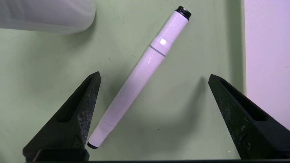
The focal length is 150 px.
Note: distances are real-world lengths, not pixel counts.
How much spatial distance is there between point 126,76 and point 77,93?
0.175ft

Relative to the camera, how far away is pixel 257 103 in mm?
149

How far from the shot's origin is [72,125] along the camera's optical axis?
72 mm

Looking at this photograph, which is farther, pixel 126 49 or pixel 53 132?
pixel 126 49

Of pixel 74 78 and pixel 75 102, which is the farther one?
pixel 74 78

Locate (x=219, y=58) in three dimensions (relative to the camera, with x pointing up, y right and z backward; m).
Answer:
(0.022, 0.068, -0.132)

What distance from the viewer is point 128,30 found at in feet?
0.410

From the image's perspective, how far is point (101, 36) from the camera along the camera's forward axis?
127 mm

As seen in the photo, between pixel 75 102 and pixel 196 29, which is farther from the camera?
pixel 196 29

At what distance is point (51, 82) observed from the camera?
141mm

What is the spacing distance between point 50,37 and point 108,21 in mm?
54

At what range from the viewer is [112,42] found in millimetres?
128

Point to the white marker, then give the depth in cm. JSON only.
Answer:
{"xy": [138, 77], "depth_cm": 12.2}

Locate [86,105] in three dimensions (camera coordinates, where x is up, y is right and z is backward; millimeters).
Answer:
(-15, -37, -91)

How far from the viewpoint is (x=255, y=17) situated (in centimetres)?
12.2

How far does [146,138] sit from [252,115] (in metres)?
0.109

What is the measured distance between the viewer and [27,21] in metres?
0.061

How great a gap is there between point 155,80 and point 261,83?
4.10 inches
